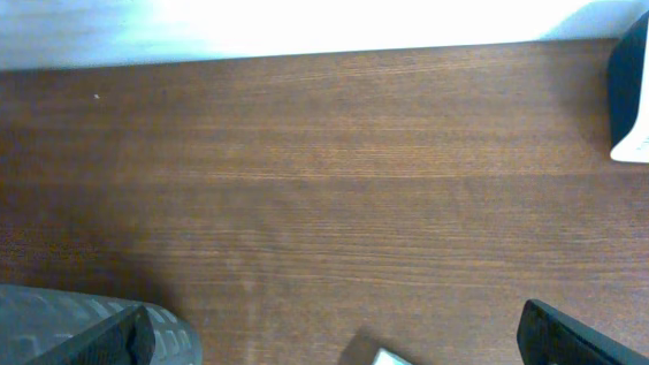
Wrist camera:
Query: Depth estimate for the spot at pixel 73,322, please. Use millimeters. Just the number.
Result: 214
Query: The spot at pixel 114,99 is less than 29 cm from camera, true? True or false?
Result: false
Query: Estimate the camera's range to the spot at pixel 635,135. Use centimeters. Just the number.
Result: 30.4
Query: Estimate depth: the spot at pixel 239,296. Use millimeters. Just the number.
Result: 360
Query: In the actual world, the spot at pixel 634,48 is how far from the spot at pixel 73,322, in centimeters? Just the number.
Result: 46.8
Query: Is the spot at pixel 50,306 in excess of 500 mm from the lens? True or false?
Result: false
